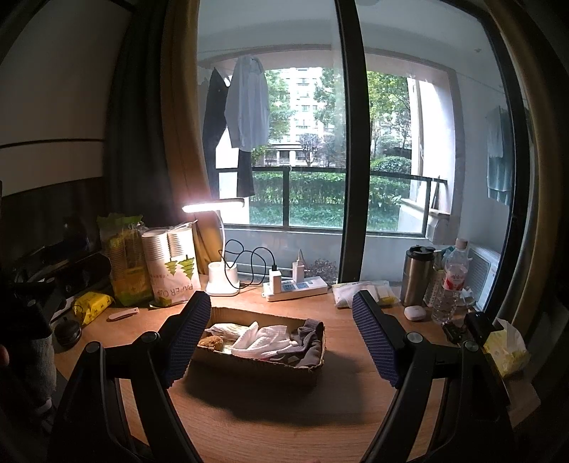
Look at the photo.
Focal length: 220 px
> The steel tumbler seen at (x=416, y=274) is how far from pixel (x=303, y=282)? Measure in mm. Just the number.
338
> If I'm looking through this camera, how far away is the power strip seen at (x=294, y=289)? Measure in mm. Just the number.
630
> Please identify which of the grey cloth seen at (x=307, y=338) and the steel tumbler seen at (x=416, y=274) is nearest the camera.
grey cloth
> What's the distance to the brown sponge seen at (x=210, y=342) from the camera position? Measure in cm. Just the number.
35.4
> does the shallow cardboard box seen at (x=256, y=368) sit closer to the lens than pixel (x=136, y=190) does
yes
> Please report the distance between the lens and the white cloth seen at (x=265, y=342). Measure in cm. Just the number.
37.0
